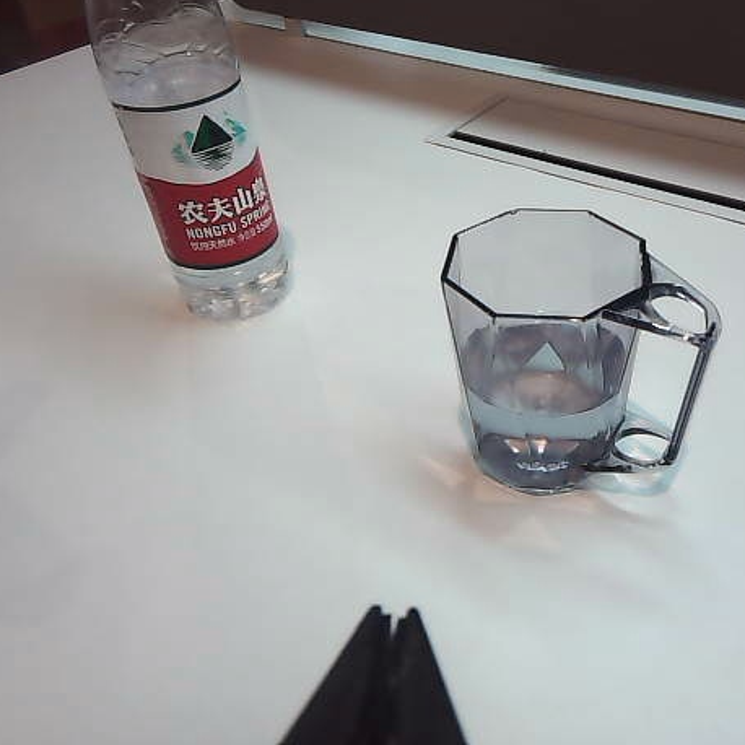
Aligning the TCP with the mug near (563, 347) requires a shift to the right.
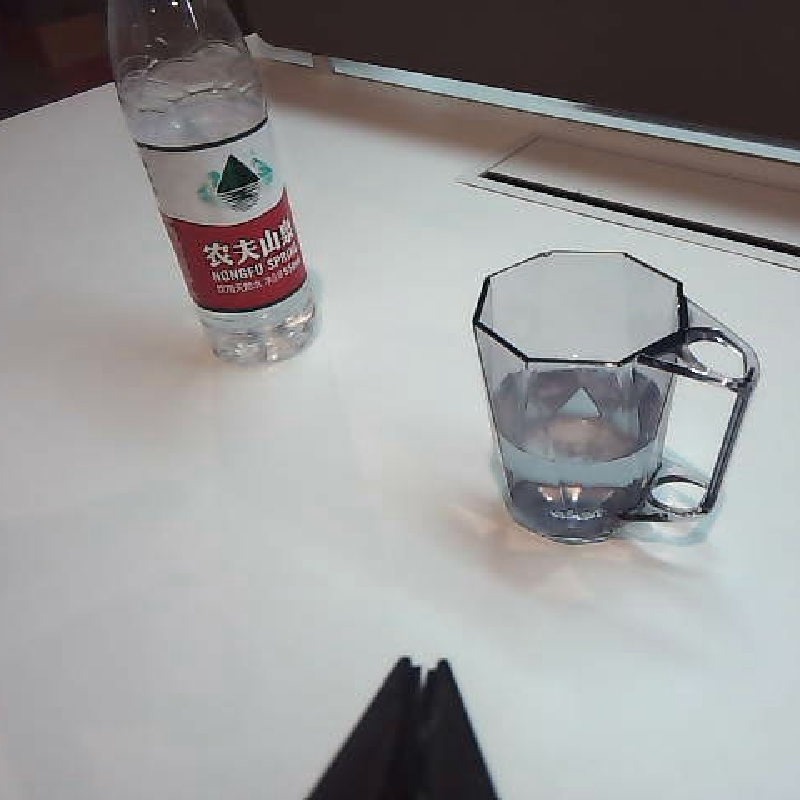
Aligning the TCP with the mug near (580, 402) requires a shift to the right.
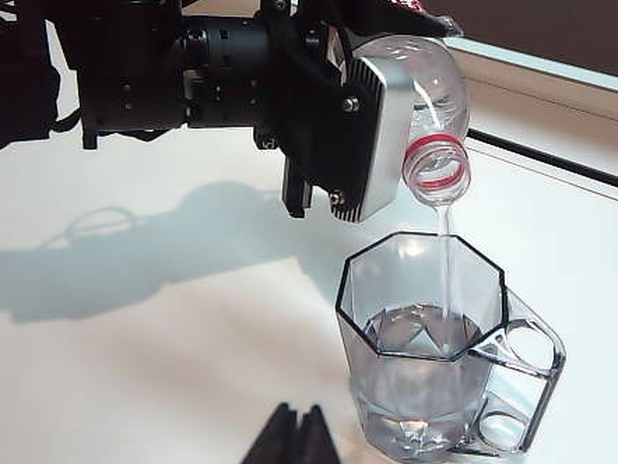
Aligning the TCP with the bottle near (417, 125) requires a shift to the right.
